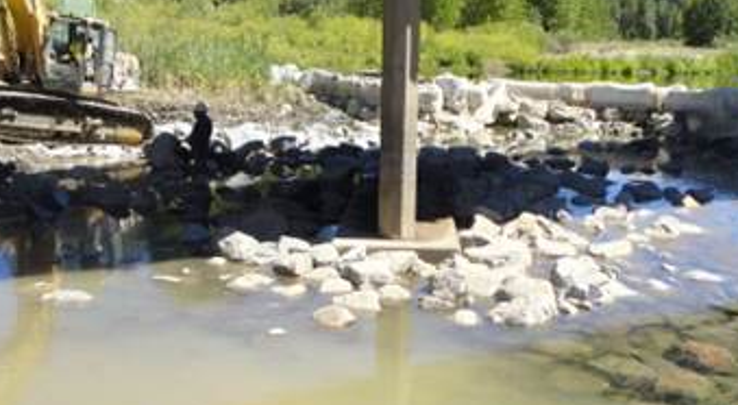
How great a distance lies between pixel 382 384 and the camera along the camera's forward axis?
342 inches

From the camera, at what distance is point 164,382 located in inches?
335

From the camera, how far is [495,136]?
30.2m

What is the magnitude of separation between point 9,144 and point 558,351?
45.7ft

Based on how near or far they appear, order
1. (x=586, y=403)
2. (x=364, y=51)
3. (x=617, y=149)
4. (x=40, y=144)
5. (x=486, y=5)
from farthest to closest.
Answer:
(x=486, y=5)
(x=364, y=51)
(x=617, y=149)
(x=40, y=144)
(x=586, y=403)

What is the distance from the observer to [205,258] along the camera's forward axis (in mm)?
12929

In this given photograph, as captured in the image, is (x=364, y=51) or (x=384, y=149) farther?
(x=364, y=51)

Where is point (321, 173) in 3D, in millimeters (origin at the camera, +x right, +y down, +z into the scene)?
(-932, -582, 19247)

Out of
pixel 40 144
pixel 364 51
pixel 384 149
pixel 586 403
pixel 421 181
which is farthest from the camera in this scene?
pixel 364 51

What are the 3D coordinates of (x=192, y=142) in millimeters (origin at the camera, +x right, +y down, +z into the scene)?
(-3531, -1209, 19826)

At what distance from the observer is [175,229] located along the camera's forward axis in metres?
14.7

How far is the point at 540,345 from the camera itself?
31.7 ft

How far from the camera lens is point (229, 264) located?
12559 mm

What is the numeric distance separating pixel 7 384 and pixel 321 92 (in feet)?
82.9

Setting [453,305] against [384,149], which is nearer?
[453,305]

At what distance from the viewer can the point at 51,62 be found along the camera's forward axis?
19.4 meters

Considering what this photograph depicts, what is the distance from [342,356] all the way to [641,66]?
5374 cm

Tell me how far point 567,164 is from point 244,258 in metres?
12.6

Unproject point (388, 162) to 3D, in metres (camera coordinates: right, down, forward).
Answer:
(0.28, -0.56, 13.37)

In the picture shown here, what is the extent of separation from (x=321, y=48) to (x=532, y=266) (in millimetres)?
34041

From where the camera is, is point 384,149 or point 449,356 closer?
point 449,356

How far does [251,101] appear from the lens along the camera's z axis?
2941 centimetres

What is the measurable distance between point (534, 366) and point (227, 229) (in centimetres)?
607
